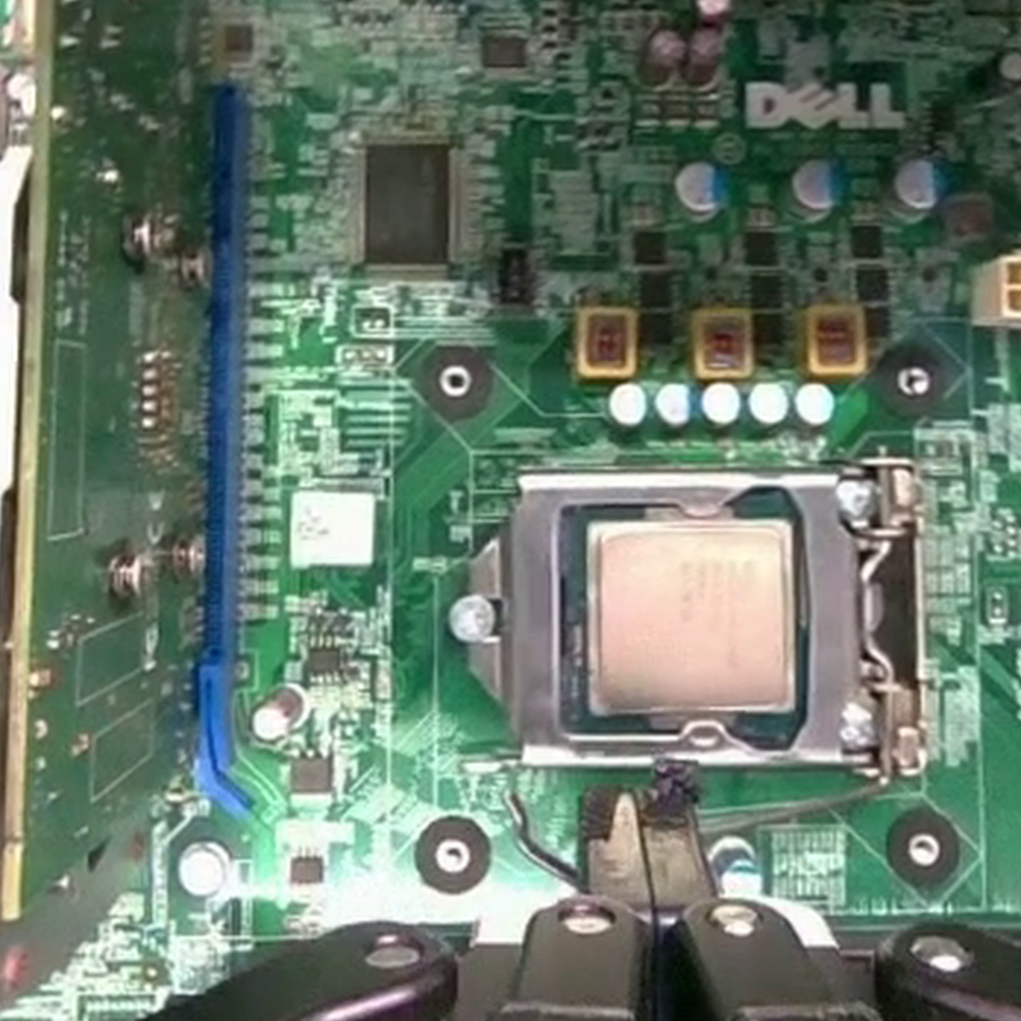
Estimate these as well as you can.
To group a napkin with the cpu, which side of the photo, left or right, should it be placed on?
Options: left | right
right
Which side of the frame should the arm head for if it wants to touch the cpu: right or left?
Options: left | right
right
